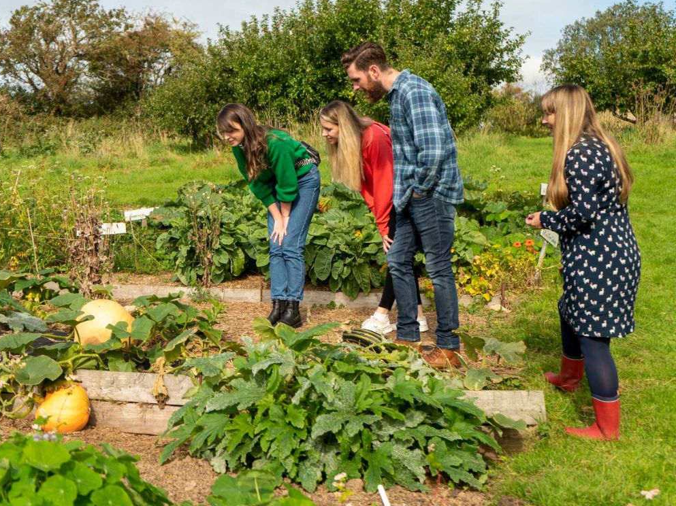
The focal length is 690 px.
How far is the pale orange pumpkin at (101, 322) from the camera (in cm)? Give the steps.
Edges: (75, 325), (131, 325)
Actual span ≈ 32.7 cm
Span in pixels = 131 - 75 = 56 px
Distance = focal length · actual span / span in pixels = 690 · 32.7 / 56 = 402.9 cm
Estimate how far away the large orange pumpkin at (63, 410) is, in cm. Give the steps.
Edges: (36, 411), (90, 411)
Actual span ≈ 25.0 cm
Span in pixels = 90 - 36 = 54 px
Distance = focal length · actual span / span in pixels = 690 · 25.0 / 54 = 319.4 cm
